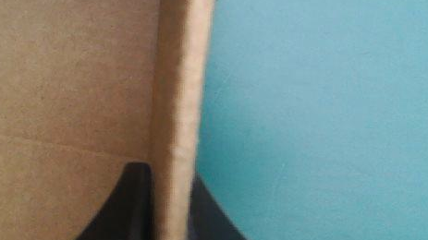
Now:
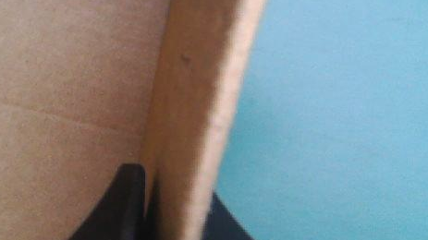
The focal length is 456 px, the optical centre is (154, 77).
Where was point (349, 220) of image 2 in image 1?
[351, 234]
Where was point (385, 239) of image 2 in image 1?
out of view
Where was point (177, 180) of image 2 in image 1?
on the gripper
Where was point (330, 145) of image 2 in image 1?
[324, 166]
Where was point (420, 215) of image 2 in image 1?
[417, 226]
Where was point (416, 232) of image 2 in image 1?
out of view
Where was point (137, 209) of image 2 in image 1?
on the gripper
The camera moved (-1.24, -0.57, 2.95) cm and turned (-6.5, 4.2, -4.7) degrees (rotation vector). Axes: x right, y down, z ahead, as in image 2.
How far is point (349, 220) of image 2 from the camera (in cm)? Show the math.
Same point in image 1: (351, 234)
Lens distortion: small
With the camera's turn undone = (351, 234) rotated by (6.5, -4.2, 4.7) degrees = (296, 188)
Shift in x = 296 - 349 = -53 px
Pixels from centre = 296 - 154 = 142 px
Depth = (focal length · move right - pixels from centre · move ahead) / shift = (456 · (-1.24) - 142 · 2.95) / (-53) = (-565.44 - 418.9) / (-53) = -984.34 / (-53) = 18.6 cm
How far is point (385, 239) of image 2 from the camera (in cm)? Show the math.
Same point in image 1: out of view, so can't triangulate
Estimated depth ≈ 18.5 cm
